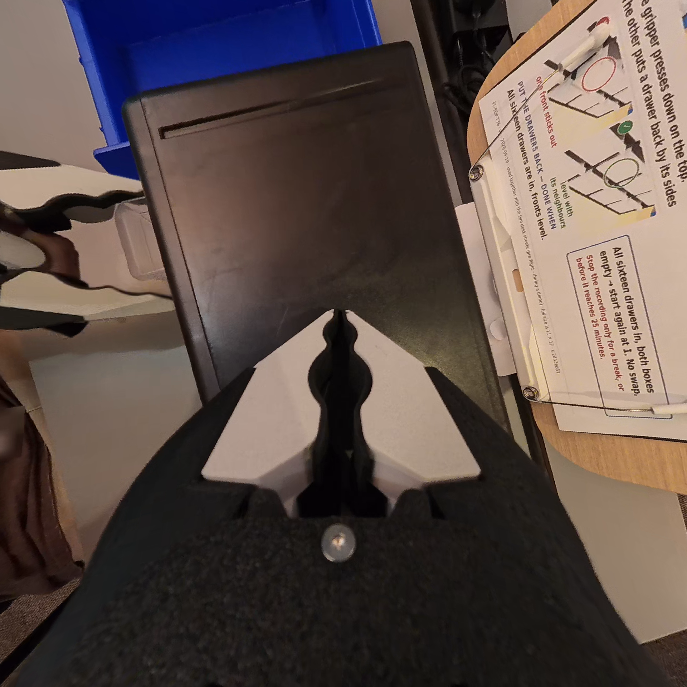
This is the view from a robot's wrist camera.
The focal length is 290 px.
1. Does the spot at x=647, y=81 or the spot at x=513, y=452 sit farther from the camera? Format: JSON
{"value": "spot at x=647, y=81"}
2. So how far away from us is the spot at x=574, y=661 in this picture in cm? Format: JSON
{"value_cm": 3.8}
3. What's the camera's distance to the spot at x=546, y=257 in cm? Format: JSON
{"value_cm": 22.6}
4. Compute the depth of the spot at x=249, y=279 in camera coordinates. Report lengths in cm. Format: JSON
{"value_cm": 15.3}
5. Give the depth of the spot at x=648, y=61 relative to the camera. Report lengths in cm. Format: JSON
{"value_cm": 16.7}
